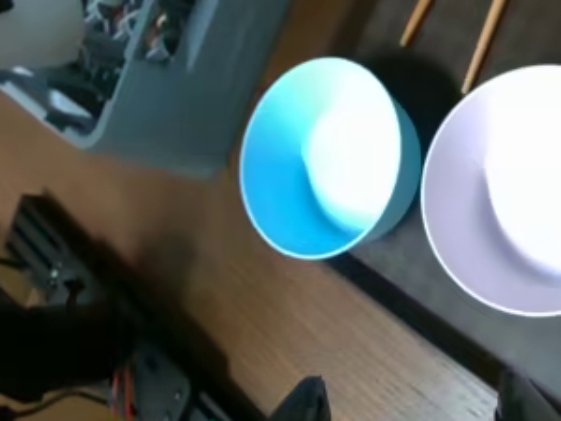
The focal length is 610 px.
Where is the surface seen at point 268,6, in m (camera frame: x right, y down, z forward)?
(-0.007, -0.147, 0.445)

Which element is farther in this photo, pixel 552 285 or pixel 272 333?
pixel 272 333

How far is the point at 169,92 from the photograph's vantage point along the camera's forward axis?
430mm

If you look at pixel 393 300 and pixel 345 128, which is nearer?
pixel 393 300

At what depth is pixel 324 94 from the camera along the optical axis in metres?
0.391

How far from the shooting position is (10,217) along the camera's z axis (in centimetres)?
69.3

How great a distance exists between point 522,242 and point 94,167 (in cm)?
41.5

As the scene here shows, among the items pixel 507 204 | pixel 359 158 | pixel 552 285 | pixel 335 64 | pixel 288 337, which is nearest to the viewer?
pixel 552 285

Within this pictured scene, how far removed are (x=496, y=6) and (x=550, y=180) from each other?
0.358 feet

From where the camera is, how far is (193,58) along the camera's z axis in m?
0.429

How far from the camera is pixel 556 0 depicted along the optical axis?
0.313 meters

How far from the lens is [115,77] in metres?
0.547

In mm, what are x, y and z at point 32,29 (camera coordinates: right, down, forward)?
(-143, -108, 392)

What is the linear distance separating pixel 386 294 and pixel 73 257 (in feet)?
1.000

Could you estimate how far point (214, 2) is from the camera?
418 millimetres

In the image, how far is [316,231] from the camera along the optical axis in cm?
39.5

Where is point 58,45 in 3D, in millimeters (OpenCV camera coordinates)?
(-134, -103, 408)

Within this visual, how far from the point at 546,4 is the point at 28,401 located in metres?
0.424

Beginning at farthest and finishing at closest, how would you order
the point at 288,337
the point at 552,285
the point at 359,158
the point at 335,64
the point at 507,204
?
1. the point at 288,337
2. the point at 359,158
3. the point at 335,64
4. the point at 507,204
5. the point at 552,285

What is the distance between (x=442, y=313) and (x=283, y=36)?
236 millimetres

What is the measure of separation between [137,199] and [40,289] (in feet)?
0.413

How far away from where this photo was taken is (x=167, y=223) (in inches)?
20.56

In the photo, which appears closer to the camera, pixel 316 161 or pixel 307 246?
pixel 307 246
